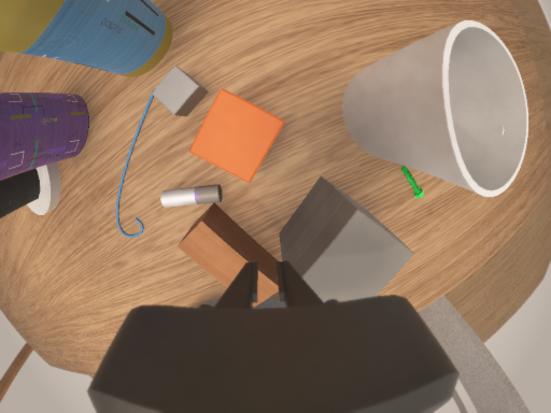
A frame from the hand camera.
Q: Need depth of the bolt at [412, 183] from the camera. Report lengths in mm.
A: 169
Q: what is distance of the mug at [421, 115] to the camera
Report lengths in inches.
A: 2.7
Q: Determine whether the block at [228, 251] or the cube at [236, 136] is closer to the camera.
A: cube
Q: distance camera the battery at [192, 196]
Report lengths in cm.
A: 15.9
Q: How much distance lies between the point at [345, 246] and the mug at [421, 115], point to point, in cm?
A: 7.2
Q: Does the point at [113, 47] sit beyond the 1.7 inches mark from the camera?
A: Yes
